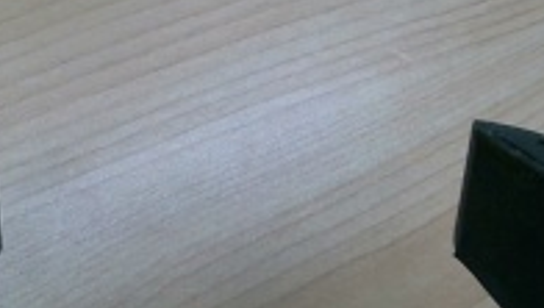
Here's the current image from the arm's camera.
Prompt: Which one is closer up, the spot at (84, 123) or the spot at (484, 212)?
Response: It's the spot at (484, 212).

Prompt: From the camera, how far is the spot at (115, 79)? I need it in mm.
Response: 151 mm from the camera.

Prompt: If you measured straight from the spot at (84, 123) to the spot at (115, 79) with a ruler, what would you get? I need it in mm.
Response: About 16 mm, straight-line.

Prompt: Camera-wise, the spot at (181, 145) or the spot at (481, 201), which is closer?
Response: That would be the spot at (481, 201).

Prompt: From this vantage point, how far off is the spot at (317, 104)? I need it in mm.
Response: Around 161 mm.

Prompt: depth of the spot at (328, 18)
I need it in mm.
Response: Roughly 177 mm from the viewpoint.

